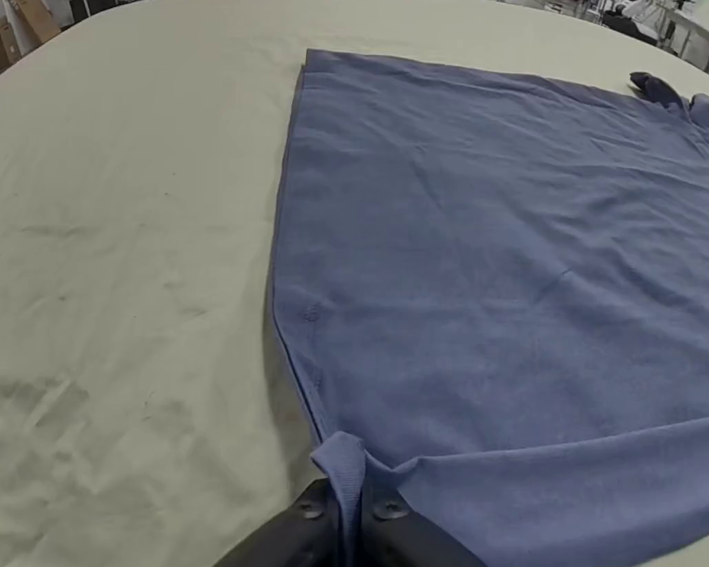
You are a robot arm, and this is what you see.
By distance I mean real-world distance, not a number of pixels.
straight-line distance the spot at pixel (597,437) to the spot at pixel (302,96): 32.3 centimetres.
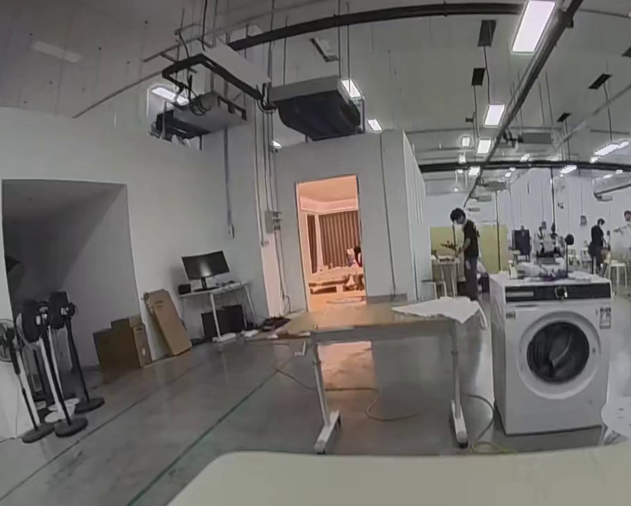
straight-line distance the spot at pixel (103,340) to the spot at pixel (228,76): 380.1 centimetres.
